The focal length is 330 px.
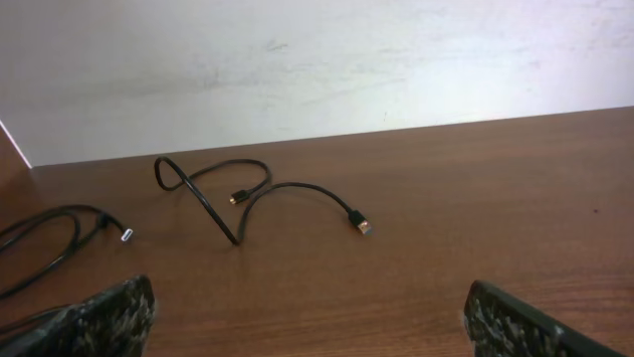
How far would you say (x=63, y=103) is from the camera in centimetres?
57.4

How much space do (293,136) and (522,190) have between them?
38.4cm

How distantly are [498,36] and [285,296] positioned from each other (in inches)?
21.33

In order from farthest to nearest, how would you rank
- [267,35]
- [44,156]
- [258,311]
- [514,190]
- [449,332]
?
1. [44,156]
2. [267,35]
3. [514,190]
4. [258,311]
5. [449,332]

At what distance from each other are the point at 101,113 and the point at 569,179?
75.1cm

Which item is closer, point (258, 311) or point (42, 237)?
point (258, 311)

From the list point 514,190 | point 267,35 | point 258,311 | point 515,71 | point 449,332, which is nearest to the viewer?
point 449,332

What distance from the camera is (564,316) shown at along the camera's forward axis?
0.866ft

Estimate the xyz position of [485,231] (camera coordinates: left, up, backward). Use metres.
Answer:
(-0.187, -0.059, -0.360)

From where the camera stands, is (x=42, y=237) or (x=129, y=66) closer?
(x=42, y=237)

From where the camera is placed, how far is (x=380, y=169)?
49.9 centimetres

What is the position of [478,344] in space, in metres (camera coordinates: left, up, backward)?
(-0.045, -0.046, -0.089)

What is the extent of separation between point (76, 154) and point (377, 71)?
58.8 centimetres

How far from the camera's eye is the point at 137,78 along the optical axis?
0.558 metres

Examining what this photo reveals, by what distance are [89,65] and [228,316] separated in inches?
19.81

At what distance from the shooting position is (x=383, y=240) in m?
0.362

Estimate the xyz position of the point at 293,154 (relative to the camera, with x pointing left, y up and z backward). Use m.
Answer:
(0.041, 0.042, -0.573)

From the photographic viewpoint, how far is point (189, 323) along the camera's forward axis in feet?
0.958

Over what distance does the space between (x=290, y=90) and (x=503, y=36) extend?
37.3 centimetres

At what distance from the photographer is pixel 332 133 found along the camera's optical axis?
624 mm

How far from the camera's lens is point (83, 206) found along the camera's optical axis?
48.5cm

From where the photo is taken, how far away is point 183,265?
0.357m
